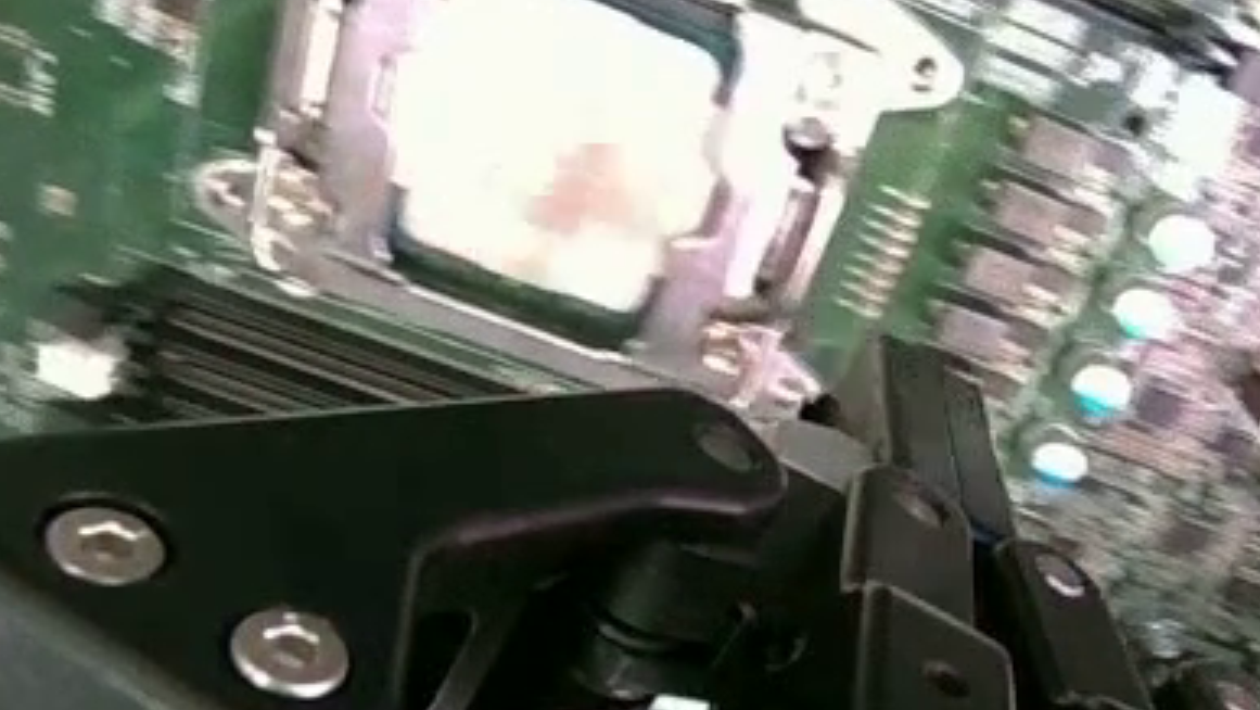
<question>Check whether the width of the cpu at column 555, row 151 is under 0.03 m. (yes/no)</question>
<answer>No.</answer>
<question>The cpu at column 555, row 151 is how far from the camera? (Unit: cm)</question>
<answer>19.0 cm.</answer>
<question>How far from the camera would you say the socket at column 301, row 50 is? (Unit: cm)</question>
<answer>18.6 cm.</answer>
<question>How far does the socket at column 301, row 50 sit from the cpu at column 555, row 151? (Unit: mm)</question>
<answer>39 mm.</answer>
